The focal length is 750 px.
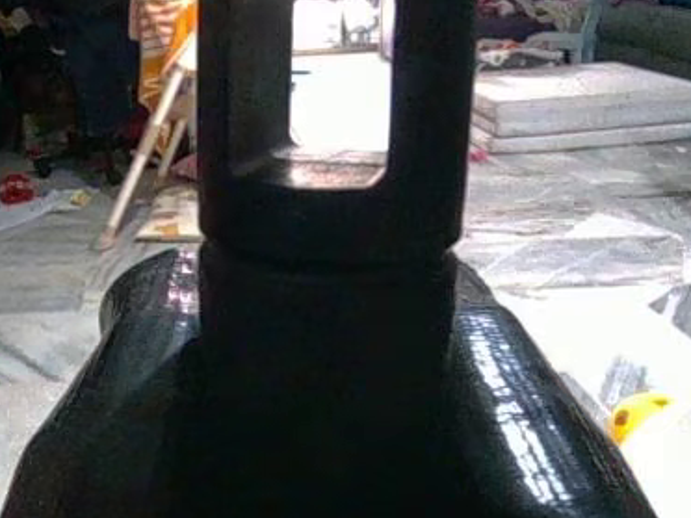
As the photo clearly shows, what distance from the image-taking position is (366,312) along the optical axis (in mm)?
61

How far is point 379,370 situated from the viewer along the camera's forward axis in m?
0.062

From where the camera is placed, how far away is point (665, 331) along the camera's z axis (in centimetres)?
167.9

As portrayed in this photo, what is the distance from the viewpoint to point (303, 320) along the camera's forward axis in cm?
6.2

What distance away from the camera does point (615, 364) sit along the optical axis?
61.38 inches

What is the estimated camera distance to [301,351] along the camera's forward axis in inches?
2.47

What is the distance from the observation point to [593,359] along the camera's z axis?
1578 mm
